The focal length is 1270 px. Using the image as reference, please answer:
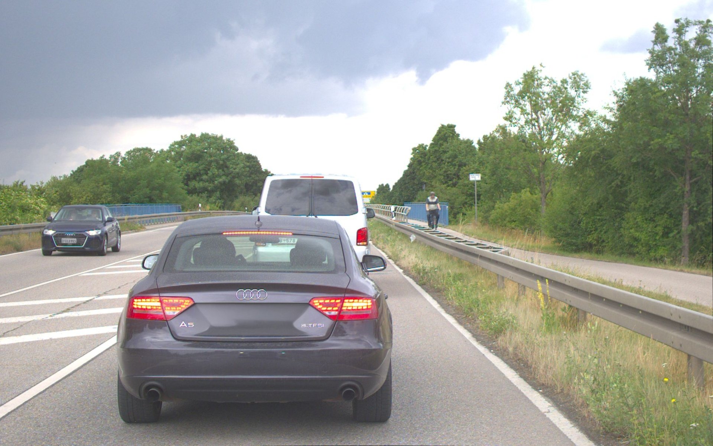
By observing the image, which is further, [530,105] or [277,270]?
[530,105]

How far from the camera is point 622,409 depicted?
785 cm

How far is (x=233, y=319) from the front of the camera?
776cm

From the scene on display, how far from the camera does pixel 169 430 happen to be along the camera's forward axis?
7859 millimetres

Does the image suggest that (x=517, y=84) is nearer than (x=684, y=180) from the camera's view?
No

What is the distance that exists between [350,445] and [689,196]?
25.2 meters

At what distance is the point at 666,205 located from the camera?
32.9 m

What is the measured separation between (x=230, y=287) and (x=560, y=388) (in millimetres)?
3587

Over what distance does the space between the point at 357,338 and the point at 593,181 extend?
30.0m

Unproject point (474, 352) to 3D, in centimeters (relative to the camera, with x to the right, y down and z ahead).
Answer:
(123, 135, 1297)

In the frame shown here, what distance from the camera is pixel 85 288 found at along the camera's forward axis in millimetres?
21681

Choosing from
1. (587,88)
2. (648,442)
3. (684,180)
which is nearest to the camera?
(648,442)

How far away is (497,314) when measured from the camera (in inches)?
585

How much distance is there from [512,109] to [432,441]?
130 ft

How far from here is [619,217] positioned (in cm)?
3495

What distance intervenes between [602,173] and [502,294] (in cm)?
2181

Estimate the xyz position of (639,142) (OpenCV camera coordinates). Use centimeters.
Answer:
(682, -181, 3036)

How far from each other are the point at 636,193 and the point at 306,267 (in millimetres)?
29755

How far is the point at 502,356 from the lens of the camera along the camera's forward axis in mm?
12480

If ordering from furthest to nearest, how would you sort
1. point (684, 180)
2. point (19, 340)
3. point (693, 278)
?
point (684, 180), point (693, 278), point (19, 340)

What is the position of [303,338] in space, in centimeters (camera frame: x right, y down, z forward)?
(-30, 71, 766)

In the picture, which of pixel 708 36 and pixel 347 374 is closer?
pixel 347 374

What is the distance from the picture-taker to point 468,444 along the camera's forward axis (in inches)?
315
